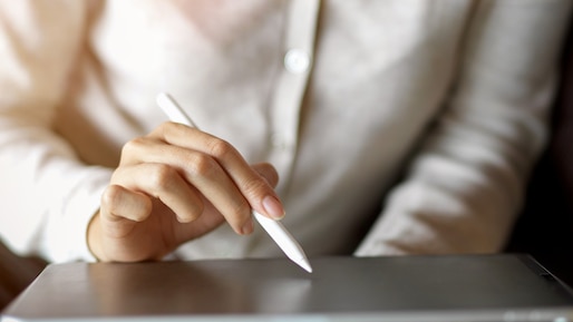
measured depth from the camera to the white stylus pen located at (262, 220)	60 cm
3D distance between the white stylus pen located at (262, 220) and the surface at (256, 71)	16 cm
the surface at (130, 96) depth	74 cm
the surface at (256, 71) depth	73 cm
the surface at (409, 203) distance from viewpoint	78 cm
